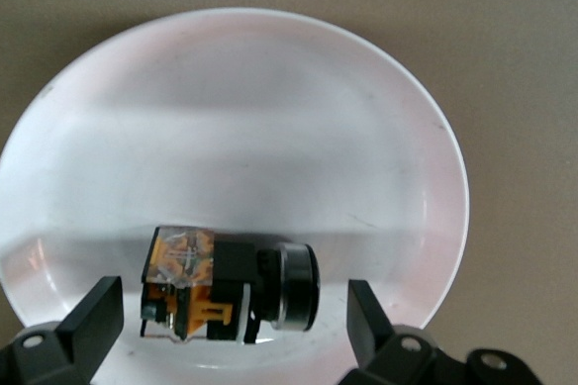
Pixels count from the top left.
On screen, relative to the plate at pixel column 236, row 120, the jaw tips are lower.
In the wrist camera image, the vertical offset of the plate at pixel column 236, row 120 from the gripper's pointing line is 7.2 cm up.
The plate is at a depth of 14.9 cm.
